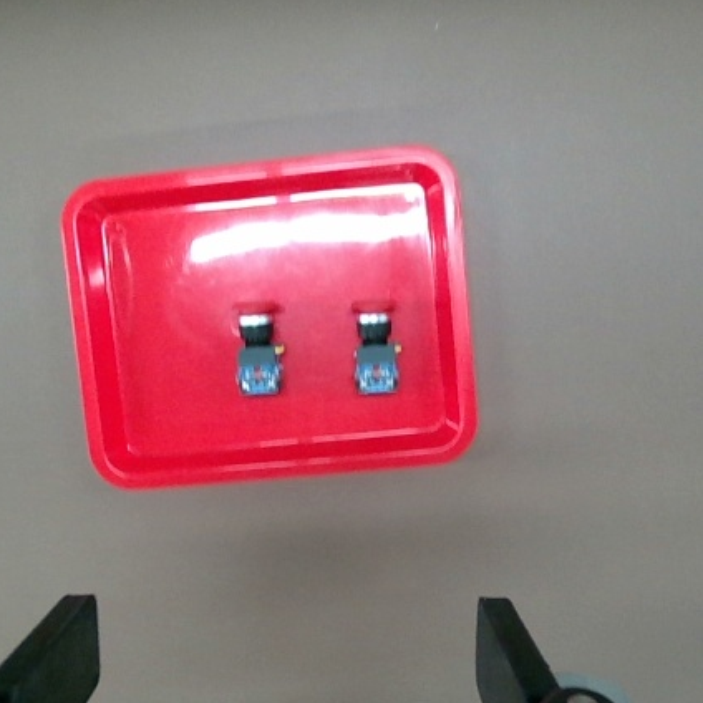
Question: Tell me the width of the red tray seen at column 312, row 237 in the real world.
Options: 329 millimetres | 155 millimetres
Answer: 329 millimetres

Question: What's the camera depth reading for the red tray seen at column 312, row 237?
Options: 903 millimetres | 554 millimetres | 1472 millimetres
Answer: 554 millimetres

